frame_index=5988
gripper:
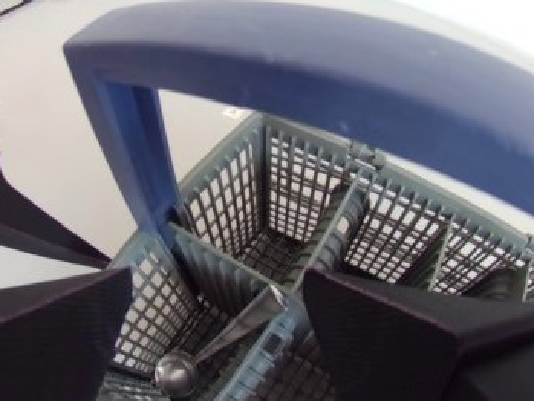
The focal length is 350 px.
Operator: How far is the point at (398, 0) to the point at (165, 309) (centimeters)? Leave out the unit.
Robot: 58.5
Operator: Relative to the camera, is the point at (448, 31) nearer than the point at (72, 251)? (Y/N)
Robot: N
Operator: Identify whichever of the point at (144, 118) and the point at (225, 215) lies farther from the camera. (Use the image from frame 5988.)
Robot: point at (225, 215)
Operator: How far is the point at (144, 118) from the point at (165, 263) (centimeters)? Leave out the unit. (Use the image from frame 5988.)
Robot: 8.2
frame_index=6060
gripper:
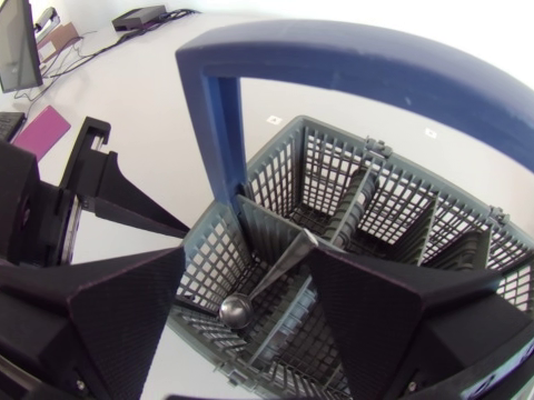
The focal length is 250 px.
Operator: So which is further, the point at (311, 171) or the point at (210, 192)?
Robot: point at (210, 192)
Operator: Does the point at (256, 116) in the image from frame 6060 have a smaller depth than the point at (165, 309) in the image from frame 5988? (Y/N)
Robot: N
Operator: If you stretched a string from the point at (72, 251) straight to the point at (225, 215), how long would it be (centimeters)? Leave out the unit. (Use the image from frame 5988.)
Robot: 8.4
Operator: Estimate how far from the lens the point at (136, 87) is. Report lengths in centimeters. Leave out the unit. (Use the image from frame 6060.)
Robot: 42.8
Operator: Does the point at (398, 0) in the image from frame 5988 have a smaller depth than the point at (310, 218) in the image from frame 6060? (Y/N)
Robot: N
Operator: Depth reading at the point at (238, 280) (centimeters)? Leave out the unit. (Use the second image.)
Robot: 20.3
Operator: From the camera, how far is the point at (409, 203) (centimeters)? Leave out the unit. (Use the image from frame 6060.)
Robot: 16.1
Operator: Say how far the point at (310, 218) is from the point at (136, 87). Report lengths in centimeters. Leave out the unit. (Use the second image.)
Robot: 43.4
